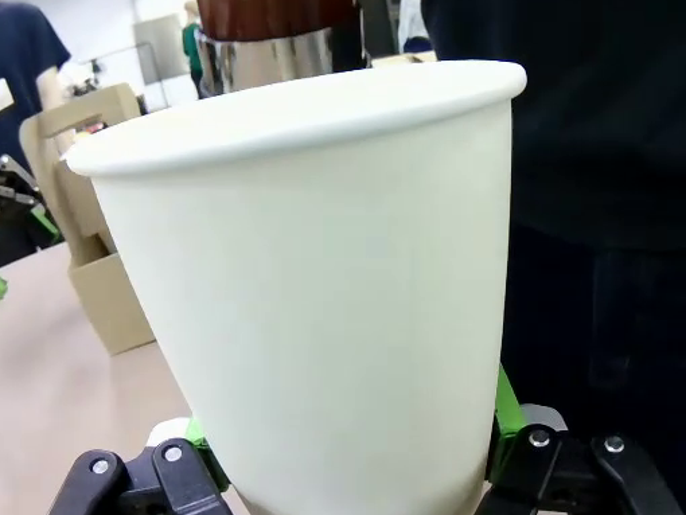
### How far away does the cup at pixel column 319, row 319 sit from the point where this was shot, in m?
Approx. 0.064 meters.

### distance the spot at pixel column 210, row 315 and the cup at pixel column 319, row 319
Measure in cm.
Approx. 1.5 centimeters.

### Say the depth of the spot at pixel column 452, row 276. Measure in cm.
Approx. 6.8 centimeters.

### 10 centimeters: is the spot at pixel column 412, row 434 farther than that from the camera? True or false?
False.

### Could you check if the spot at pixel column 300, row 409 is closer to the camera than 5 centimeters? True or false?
False.

